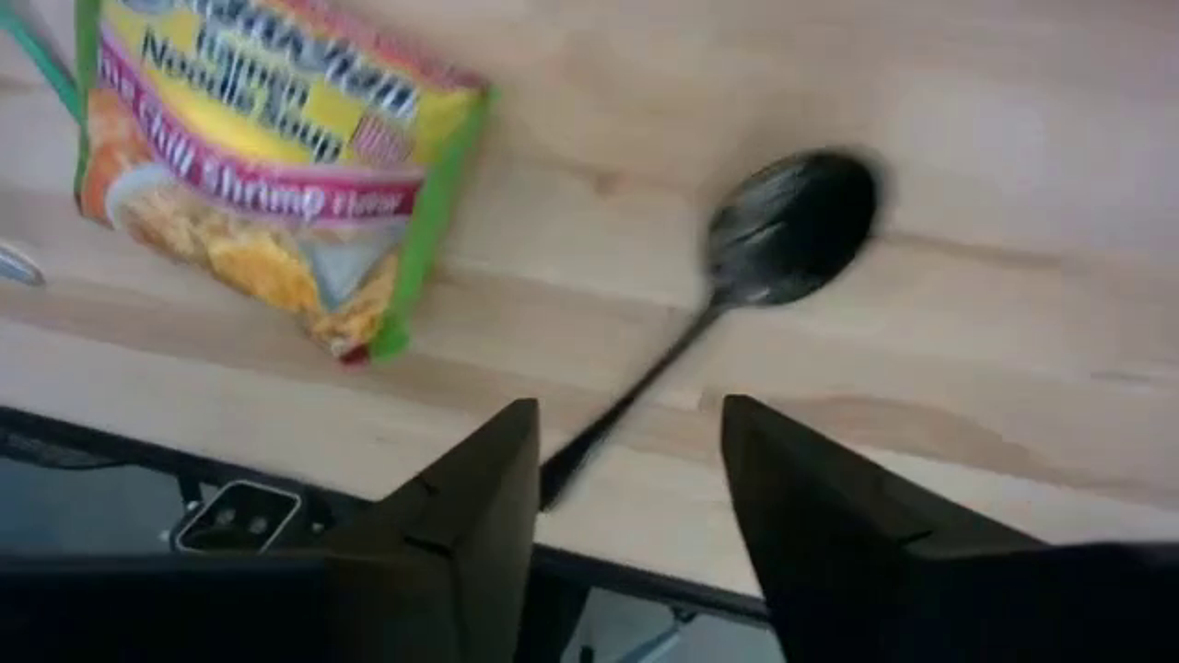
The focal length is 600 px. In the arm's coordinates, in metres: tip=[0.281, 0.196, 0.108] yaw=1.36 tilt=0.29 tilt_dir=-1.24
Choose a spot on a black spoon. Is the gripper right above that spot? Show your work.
Black spoon: at (783, 231)
Spot straight below the gripper: (702, 222)
Gap right in the picture: about 0.026 m
Gap up in the picture: about 0.004 m
Picture right, in the arm's axes = (cos(yaw), sin(yaw)) = (cos(1.36), sin(1.36)) = (0.209, 0.978)
Picture up, in the arm's axes = (-sin(yaw), cos(yaw)) = (-0.978, 0.209)
Move = gap right * picture right + gap up * picture up = 0.026 * (0.209, 0.978) + 0.004 * (-0.978, 0.209) = (0.002, 0.026) m
Target = tip + move = (0.281, 0.196) + (0.002, 0.026) = (0.283, 0.222) m
Distance to move = sqrt(0.002^2 + 0.026^2) = 0.026 m
Lined up (within 0.02 m)? 0.026 >= 0.02, so no
